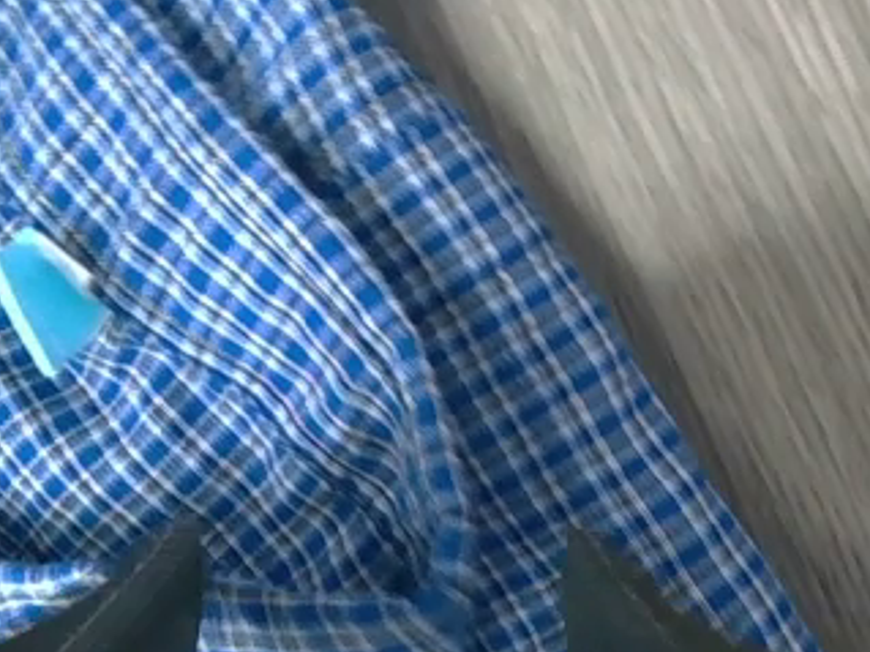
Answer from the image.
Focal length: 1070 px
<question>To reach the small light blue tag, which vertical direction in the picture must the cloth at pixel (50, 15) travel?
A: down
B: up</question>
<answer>A</answer>
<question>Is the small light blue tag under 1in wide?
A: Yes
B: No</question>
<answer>A</answer>
